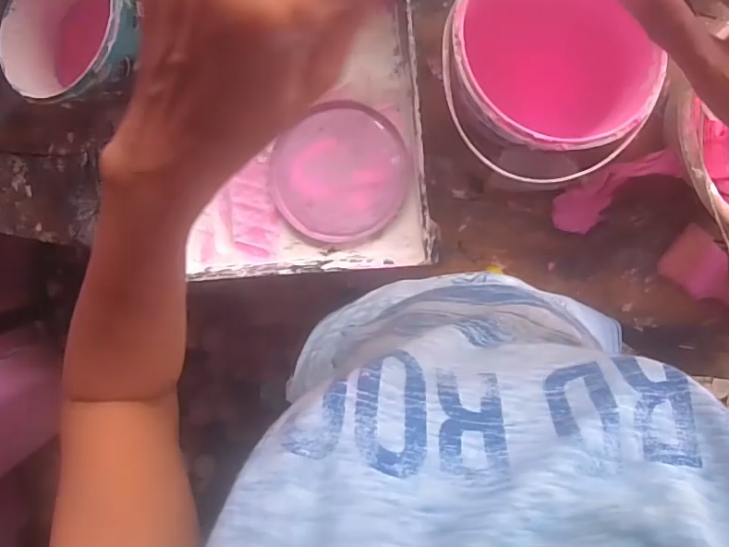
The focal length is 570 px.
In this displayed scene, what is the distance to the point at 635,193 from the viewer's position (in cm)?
59.0

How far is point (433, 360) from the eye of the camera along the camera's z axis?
0.274 m

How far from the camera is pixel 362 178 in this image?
1.934ft

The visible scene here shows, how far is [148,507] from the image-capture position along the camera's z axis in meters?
0.240

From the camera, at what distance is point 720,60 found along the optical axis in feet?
0.548

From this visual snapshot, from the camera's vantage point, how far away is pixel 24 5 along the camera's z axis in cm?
47.8

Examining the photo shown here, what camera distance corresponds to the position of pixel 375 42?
0.584 m

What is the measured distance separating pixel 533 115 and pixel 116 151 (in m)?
0.420

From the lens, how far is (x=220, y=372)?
1448 millimetres

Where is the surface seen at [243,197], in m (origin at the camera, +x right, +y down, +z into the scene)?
(-0.134, -0.084, 0.615)

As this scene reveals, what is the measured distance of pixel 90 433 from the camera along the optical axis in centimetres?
26.9

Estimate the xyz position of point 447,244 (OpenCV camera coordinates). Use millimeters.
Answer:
(94, -32, 637)

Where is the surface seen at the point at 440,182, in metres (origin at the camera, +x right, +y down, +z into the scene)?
(0.084, -0.101, 0.622)
